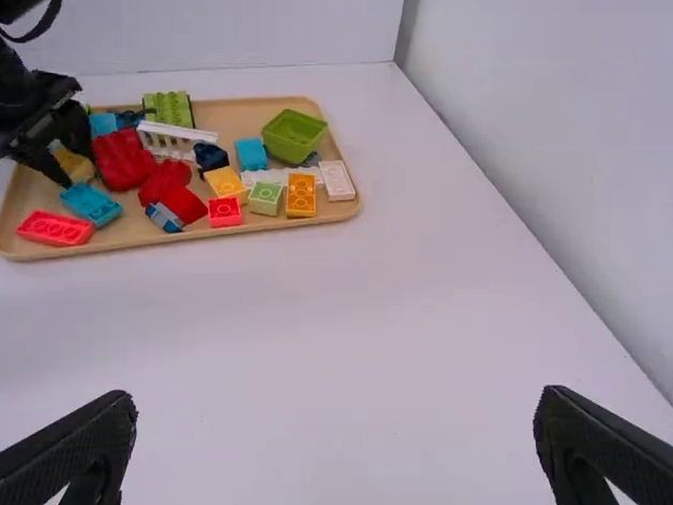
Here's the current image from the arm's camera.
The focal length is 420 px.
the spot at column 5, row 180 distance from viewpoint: 477 mm
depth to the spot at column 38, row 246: 412 mm
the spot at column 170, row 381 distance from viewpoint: 339 mm
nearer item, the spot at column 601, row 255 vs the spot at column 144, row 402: the spot at column 144, row 402
